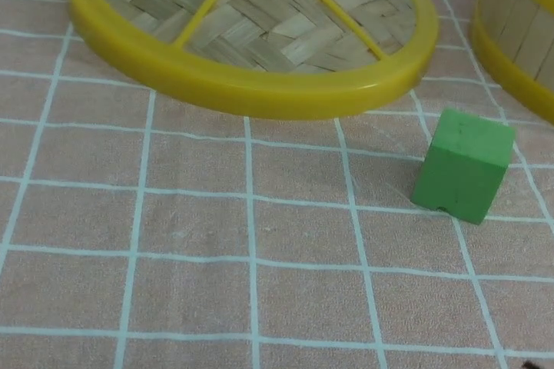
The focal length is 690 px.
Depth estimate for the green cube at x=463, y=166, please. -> 31.2 cm
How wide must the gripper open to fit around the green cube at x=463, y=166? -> 3.6 cm
